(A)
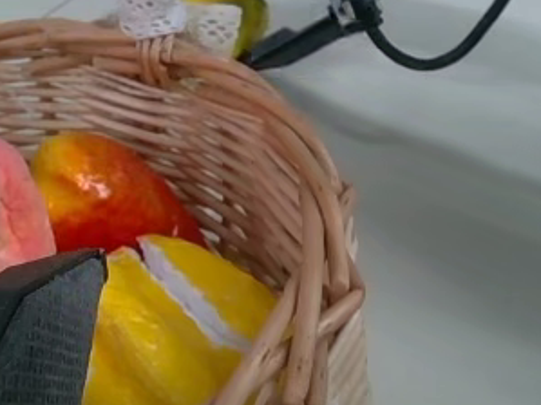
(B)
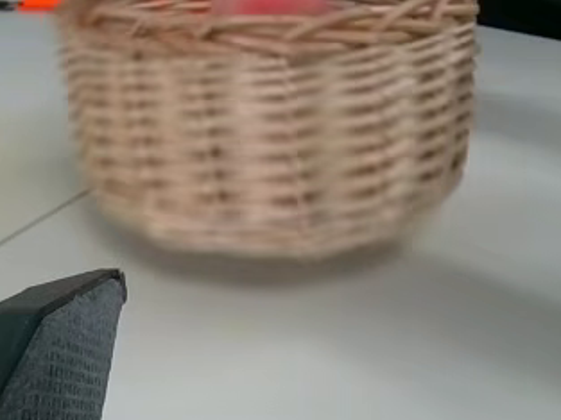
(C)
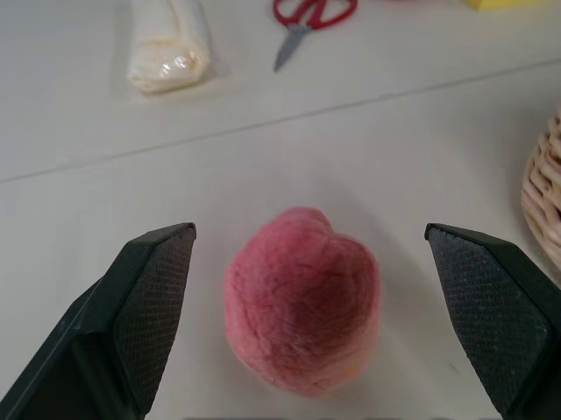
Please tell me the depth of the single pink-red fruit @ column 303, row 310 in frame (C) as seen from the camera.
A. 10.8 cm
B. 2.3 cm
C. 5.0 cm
A. 10.8 cm
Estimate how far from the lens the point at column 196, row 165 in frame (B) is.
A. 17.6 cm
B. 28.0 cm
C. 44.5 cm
B. 28.0 cm
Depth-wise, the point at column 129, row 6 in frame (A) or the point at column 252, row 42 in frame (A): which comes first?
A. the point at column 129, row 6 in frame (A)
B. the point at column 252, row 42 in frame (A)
A. the point at column 129, row 6 in frame (A)
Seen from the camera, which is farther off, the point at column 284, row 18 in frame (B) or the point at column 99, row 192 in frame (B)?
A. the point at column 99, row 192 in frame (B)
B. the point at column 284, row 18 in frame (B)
A. the point at column 99, row 192 in frame (B)
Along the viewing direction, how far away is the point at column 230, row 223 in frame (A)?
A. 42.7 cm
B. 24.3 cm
B. 24.3 cm
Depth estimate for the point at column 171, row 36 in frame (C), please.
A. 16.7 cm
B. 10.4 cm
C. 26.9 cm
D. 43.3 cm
C. 26.9 cm
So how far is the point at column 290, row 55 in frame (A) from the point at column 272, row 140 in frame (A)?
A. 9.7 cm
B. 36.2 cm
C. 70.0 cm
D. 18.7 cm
D. 18.7 cm
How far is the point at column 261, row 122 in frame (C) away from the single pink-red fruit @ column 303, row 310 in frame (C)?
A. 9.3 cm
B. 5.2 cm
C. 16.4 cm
C. 16.4 cm
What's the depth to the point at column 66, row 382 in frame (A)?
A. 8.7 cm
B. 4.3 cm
A. 8.7 cm
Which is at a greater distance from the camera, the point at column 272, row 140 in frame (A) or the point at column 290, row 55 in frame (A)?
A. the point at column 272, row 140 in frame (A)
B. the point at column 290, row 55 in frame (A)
B. the point at column 290, row 55 in frame (A)
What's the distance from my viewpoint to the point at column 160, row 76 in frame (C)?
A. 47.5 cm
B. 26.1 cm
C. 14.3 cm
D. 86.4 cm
B. 26.1 cm
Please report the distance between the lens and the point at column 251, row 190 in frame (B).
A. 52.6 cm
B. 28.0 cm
B. 28.0 cm
